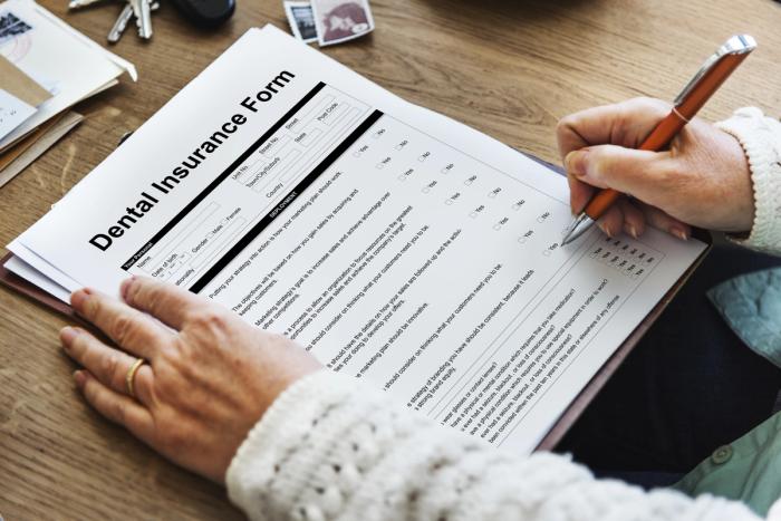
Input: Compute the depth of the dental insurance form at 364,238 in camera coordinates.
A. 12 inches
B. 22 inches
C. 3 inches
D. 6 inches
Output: B
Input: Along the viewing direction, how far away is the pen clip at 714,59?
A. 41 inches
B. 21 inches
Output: B
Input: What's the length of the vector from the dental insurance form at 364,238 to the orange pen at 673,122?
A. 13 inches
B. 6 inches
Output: B
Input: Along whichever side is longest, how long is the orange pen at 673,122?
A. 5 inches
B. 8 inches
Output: A
